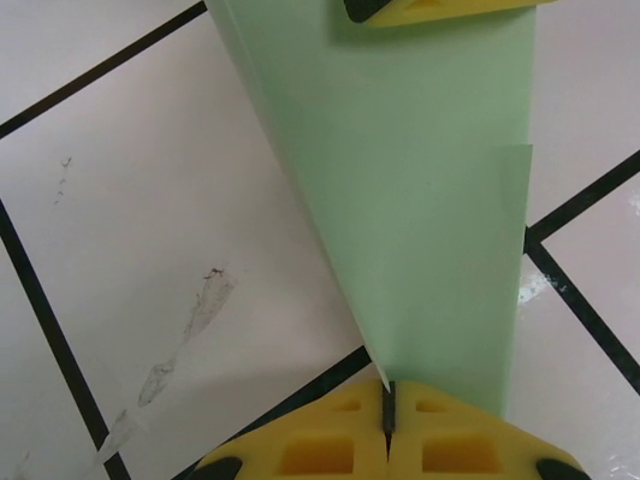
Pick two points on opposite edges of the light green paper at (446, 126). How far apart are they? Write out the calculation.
Physical size ≈ 5.9 cm
Edges: (302, 194), (529, 88)
Apparent size = sqrt((529 - 302)^2 + (194 - 88)^2) = 251 px
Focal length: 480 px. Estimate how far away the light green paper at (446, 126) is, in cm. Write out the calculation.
Depth = focal length * physical size / apparent size = 480 * 5.9 / 251 = 11.3 cm
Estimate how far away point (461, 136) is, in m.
0.11
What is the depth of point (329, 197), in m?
0.11
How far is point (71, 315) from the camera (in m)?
0.11
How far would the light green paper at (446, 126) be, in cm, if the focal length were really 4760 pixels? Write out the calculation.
Depth = focal length * physical size / apparent size = 4760 * 5.9 / 251 = 111.9 cm
